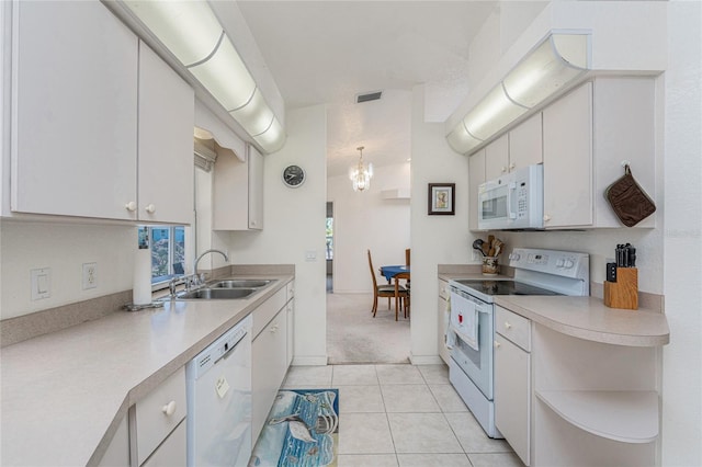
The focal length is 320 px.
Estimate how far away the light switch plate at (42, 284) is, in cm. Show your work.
Edges: (40, 268), (41, 299)
Real size ≈ 11.7 cm
Apparent size = sqrt((41 - 40)^2 + (299 - 268)^2) = 31 px
Distance from the camera = focal length * real size / apparent size = 320 * 11.7 / 31 = 120.8 cm
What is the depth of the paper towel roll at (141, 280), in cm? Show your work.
Edges: (142, 248), (142, 305)
Real size ≈ 28.4 cm
Apparent size = 305 - 248 = 57 px
Distance from the camera = focal length * real size / apparent size = 320 * 28.4 / 57 = 159.4 cm
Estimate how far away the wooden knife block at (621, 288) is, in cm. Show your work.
Edges: (621, 267), (621, 309)
Real size ≈ 21.0 cm
Apparent size = 309 - 267 = 42 px
Distance from the camera = focal length * real size / apparent size = 320 * 21.0 / 42 = 160.0 cm
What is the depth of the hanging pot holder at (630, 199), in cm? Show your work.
Edges: (624, 164), (655, 211)
Real size ≈ 26.1 cm
Apparent size = sqrt((655 - 624)^2 + (211 - 164)^2) = 56 px
Distance from the camera = focal length * real size / apparent size = 320 * 26.1 / 56 = 149.1 cm
